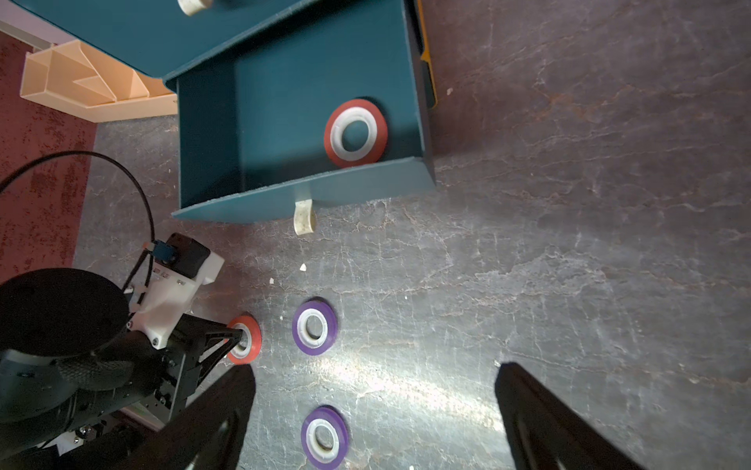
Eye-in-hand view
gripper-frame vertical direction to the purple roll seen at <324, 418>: down
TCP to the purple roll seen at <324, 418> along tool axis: 10cm
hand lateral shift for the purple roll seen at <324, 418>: 5cm left
